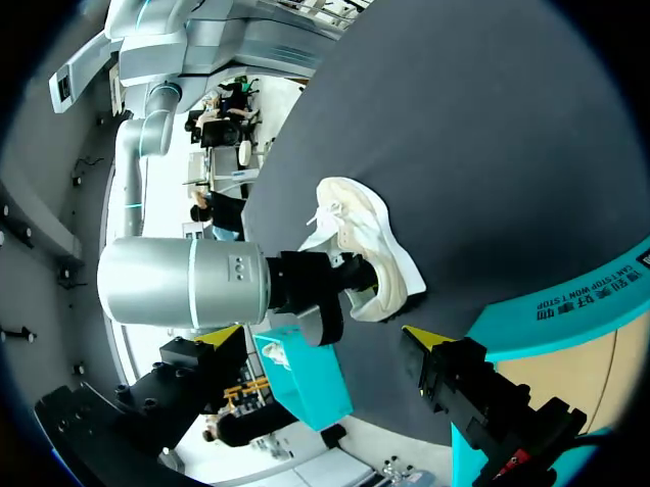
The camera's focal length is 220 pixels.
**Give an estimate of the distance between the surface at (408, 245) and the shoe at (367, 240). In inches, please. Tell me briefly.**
From the surface at (408, 245) to the shoe at (367, 240) it is 3.0 inches.

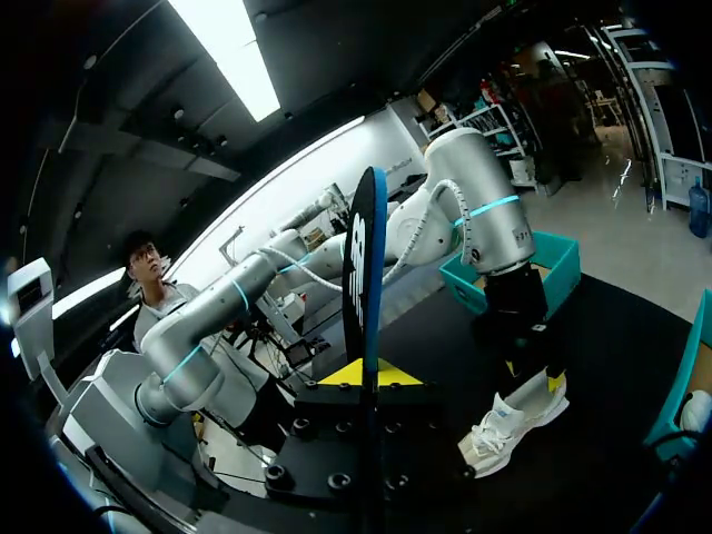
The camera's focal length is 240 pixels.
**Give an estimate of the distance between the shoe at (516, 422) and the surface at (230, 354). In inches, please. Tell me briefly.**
From the shoe at (516, 422) to the surface at (230, 354) it is 46.5 inches.

